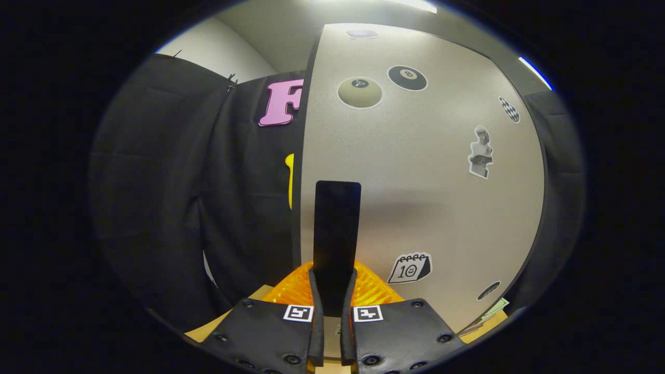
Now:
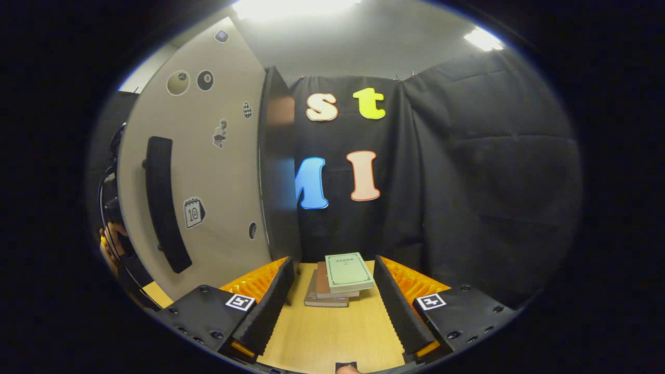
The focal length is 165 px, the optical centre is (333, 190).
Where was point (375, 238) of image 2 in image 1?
hidden
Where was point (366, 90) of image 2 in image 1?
hidden
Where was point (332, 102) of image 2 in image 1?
hidden
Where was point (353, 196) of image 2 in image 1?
hidden
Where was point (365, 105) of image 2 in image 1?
hidden
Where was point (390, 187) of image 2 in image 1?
hidden
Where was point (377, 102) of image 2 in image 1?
hidden
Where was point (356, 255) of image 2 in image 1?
hidden
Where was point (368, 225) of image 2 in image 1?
hidden
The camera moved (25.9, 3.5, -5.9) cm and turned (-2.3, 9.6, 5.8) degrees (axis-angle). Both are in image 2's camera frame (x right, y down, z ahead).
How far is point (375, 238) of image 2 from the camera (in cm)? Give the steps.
Match in image 1: hidden, so can't triangulate
Depth ≈ 89.5 cm
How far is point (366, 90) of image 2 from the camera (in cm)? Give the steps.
Match in image 1: hidden, so can't triangulate
Depth ≈ 87.3 cm
